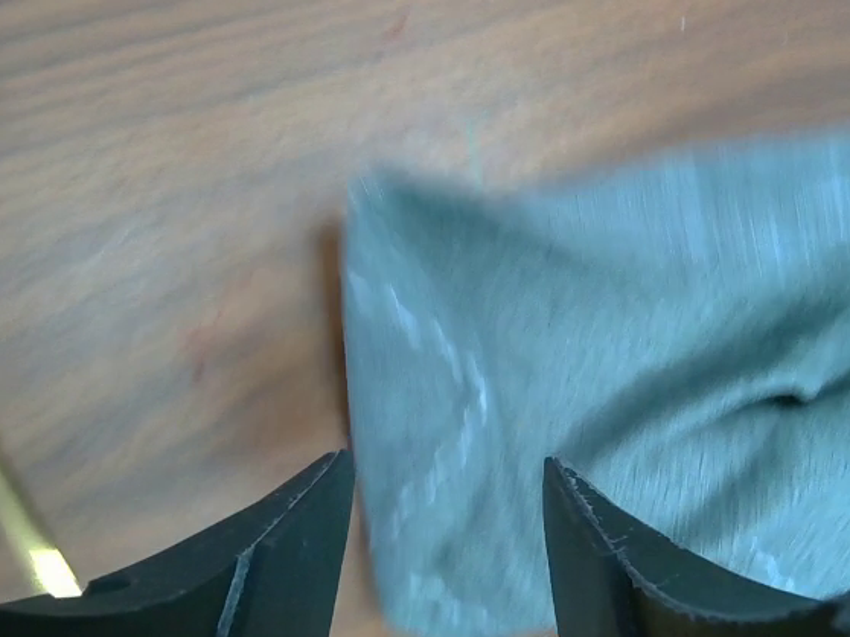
Along where the gripper points, the separation between its tips and the cloth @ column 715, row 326 is 4.9 inches.
To line up with the cloth, the gripper must shift right.
